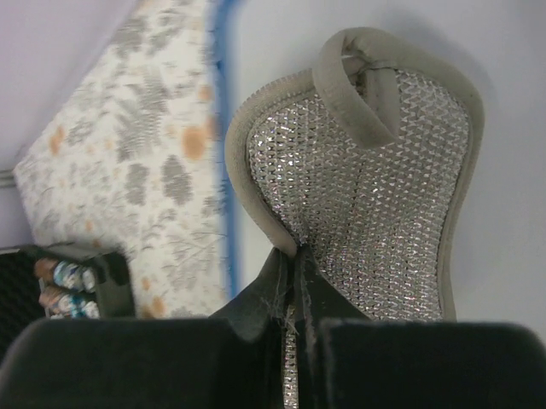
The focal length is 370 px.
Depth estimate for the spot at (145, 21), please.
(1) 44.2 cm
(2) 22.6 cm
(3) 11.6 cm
(1) 44.2 cm
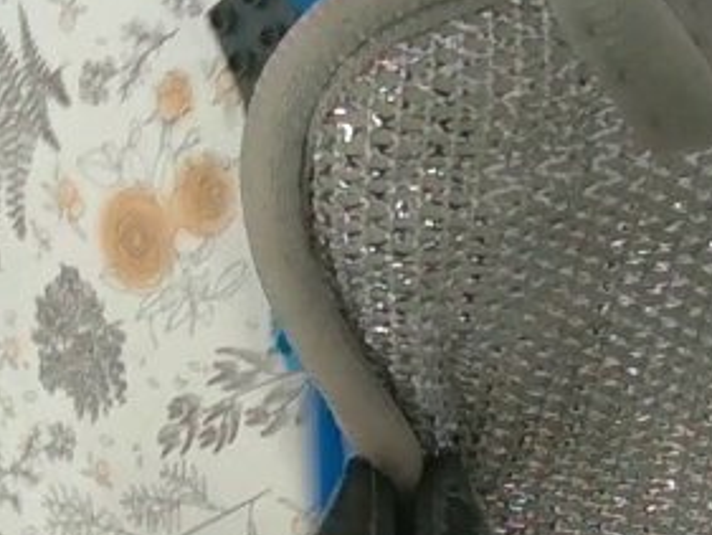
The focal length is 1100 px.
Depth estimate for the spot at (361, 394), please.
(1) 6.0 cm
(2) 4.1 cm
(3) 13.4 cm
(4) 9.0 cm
(3) 13.4 cm
